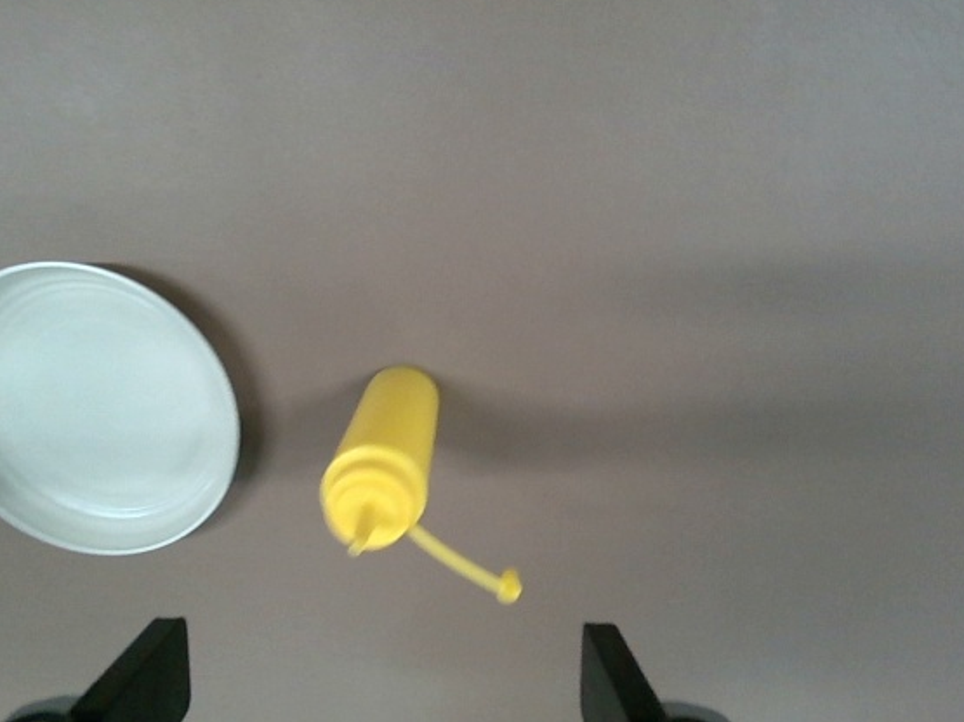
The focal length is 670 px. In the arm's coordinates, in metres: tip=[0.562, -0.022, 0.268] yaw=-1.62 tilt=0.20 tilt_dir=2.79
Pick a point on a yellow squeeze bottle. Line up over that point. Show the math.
Yellow squeeze bottle: at (374, 481)
Going straight down, the gripper lands at: (438, 358)
Gap right in the image ≈ -0.022 m
Gap up in the image ≈ -0.019 m
Image right, in the arm's axes = (cos(yaw), sin(yaw)) = (cos(-1.62), sin(-1.62)) = (-0.049, -0.999)
Image up, in the arm's axes = (-sin(yaw), cos(yaw)) = (0.999, -0.049)
Move = gap right × image right + gap up × image up = -0.022 × (-0.049, -0.999) + (-0.019) × (0.999, -0.049) = (-0.018, 0.023) m
Target = tip + move = (0.562, -0.022) + (-0.018, 0.023) = (0.544, 0.001) m
Distance to move = √((-0.018)² + 0.023²) = 0.029 m
Lined up before moving (within 0.02 m)? 0.029 ≥ 0.02, so no
